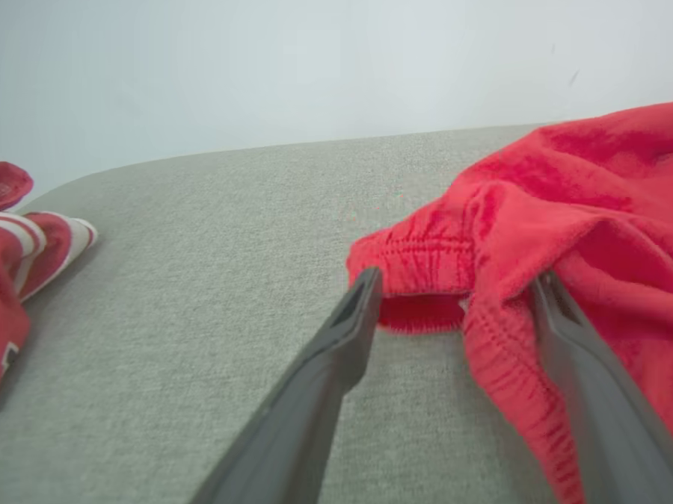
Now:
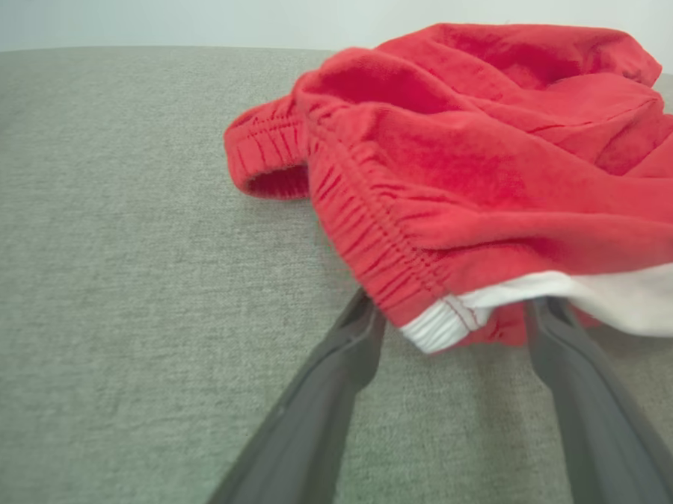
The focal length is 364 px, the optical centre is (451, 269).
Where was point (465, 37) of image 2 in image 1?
[566, 137]
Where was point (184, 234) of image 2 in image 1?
hidden
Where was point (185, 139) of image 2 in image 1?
[283, 272]
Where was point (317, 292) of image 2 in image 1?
[437, 483]
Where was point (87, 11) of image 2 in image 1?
[188, 115]
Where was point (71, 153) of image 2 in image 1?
[179, 296]
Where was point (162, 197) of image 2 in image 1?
[266, 352]
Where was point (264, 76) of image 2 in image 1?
[351, 183]
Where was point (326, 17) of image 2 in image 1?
[397, 95]
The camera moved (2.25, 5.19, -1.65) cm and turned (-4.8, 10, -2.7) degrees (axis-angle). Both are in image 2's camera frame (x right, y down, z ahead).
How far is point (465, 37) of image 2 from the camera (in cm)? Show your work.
Same point in image 1: (566, 137)
Lens distortion: small
Without the rotation = (566, 137) rotated by (4.8, -10, 2.7) degrees = (508, 112)
Disparity in y = 112 − 37 = 75 px
Pixels from centre = 112 − 269 = -157 px
Depth = (focal length × move down − pixels from centre × move ahead) / disparity = (364 × 5.19 − (-157) × (-1.65)) / 75 = (1889.16 − 259.05) / 75 = 1630.11 / 75 = 21.7 cm
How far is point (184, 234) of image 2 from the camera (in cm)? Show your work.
Same point in image 1: hidden, so can't triangulate
Depth by eye ≈ 14.8 cm
